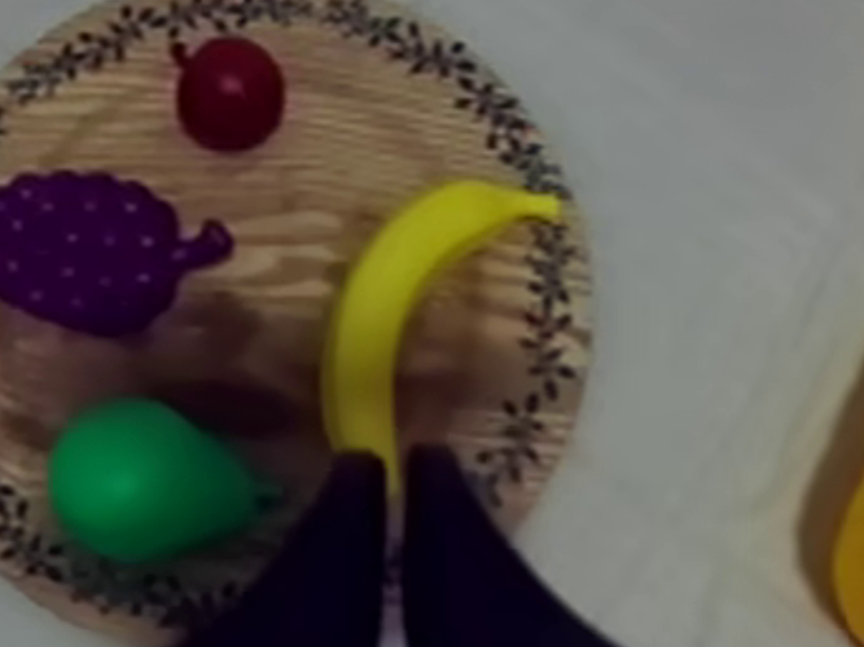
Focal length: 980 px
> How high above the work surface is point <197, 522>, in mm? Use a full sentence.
Relative to the work surface, the height of point <197, 522> is 40 mm.
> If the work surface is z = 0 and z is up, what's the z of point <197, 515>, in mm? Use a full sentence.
Point <197, 515> is 41 mm above the work surface.
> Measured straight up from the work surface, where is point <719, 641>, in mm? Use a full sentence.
Relative to the work surface, the height of point <719, 641> is 0 mm.
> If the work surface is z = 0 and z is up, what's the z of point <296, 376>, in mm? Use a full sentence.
Point <296, 376> is 0 mm above the work surface.
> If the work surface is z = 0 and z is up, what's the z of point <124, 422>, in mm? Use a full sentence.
Point <124, 422> is 53 mm above the work surface.
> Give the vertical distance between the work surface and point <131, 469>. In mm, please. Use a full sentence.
Measured up from the work surface, point <131, 469> is at 57 mm.
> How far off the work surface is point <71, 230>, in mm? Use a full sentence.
Point <71, 230> is 48 mm above the work surface.
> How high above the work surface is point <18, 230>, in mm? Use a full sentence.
Point <18, 230> is 45 mm above the work surface.
